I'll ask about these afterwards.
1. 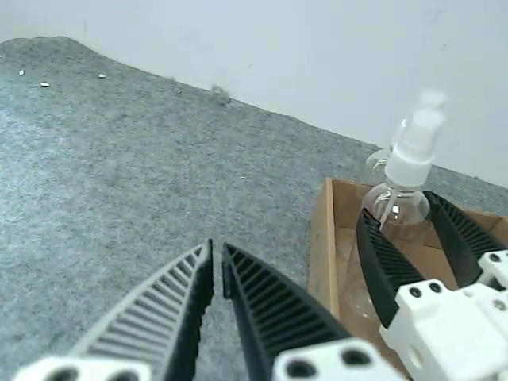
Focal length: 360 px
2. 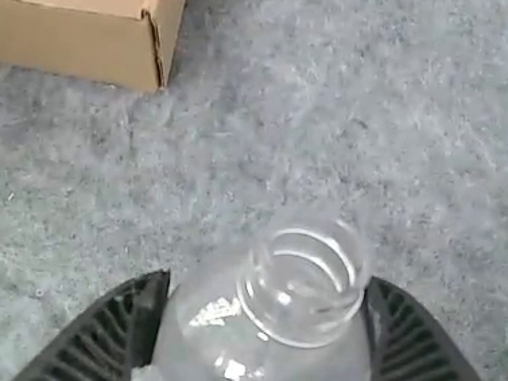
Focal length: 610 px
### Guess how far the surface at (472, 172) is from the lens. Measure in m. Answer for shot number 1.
~0.498 m.

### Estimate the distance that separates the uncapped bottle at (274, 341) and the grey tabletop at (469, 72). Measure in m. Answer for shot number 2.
~0.163 m.

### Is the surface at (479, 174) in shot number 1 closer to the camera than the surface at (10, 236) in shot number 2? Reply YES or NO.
NO.

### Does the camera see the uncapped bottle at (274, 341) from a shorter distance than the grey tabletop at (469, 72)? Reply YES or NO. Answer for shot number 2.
YES.

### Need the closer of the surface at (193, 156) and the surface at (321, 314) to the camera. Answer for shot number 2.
The surface at (321, 314).

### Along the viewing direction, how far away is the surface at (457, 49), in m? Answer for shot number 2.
~0.247 m.

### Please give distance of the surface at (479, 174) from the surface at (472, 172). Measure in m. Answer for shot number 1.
~0.009 m.

